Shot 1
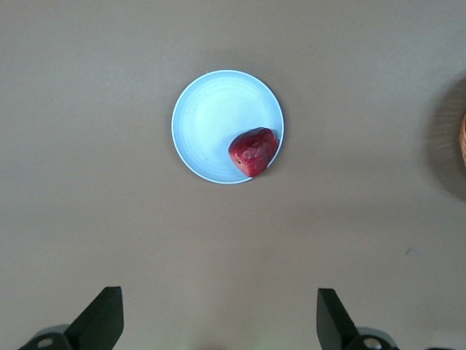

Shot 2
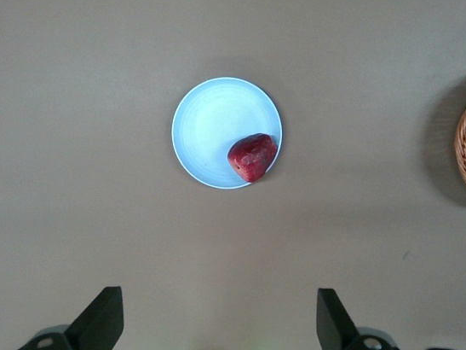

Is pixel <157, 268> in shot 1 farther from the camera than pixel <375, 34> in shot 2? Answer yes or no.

yes

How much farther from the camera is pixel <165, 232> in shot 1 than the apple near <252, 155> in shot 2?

9.2 centimetres

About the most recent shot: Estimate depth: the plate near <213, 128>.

~61.3 centimetres

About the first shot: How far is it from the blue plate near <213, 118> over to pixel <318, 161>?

~20.8 centimetres

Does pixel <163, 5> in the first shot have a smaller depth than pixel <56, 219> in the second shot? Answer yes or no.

yes

